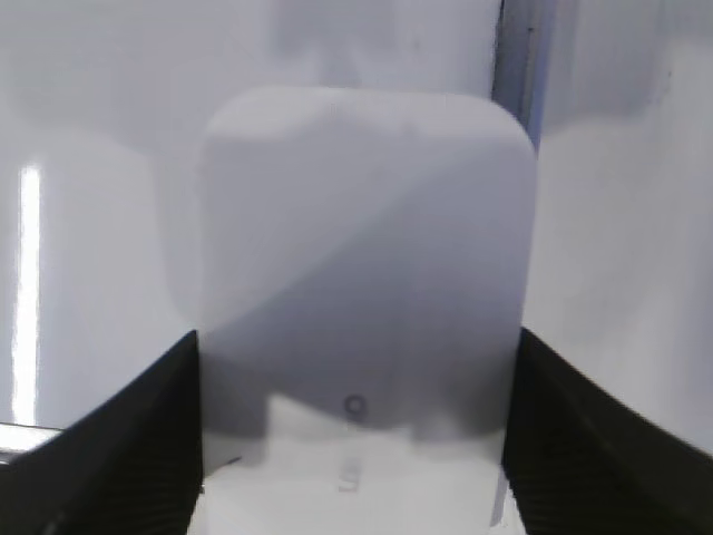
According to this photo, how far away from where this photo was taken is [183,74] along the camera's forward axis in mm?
204

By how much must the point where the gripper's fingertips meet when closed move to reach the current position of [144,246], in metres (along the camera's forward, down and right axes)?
(0.091, -0.026, -0.082)

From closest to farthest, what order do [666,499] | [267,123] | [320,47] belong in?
[666,499] < [267,123] < [320,47]

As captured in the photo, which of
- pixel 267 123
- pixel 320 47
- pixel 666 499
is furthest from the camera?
pixel 320 47

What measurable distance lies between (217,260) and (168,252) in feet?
0.399

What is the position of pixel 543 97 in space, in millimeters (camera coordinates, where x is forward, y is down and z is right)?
(198, -54, 66)

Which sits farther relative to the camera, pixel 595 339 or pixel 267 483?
pixel 595 339

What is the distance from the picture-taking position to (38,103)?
20.9 cm

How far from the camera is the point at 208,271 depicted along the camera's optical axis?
101mm

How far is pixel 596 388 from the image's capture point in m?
0.092

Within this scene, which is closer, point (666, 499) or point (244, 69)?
point (666, 499)

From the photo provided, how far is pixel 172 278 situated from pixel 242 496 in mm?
120

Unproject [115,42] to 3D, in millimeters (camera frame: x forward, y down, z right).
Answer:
(204, -76, -90)

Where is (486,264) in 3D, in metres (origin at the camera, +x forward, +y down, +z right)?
(0.103, 0.003, 0.024)

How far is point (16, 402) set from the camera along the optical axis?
0.729 ft

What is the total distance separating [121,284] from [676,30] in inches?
8.98

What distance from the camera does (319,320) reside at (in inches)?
4.06

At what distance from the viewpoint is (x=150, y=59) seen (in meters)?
0.204

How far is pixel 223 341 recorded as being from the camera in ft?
0.340

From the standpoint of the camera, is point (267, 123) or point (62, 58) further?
point (62, 58)

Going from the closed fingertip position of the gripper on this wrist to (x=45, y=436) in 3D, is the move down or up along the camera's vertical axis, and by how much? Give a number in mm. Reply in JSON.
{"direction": "down", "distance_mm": 50}

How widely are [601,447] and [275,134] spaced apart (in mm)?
70

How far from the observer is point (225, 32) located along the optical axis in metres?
0.201

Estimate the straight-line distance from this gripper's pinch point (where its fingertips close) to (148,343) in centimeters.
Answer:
12.6

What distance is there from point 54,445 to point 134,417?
0.035 feet

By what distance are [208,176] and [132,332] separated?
0.142 meters

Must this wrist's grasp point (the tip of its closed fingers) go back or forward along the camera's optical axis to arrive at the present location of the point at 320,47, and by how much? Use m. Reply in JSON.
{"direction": "forward", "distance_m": 0.078}
